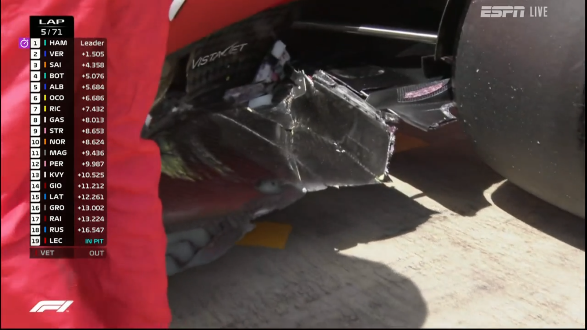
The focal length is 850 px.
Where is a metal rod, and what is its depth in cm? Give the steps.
Pixel: (371, 31)
Opposite edges: (293, 23), (437, 38)
Size in pixels = √((437 − 293)² + (38 − 23)²) = 145 px
Real size ≈ 36.0 cm
Depth = focal length × real size / size in pixels = 850 × 36.0 / 145 = 211.0 cm
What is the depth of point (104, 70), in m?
1.483
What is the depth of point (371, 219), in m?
2.043
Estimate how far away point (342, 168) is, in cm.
209.6
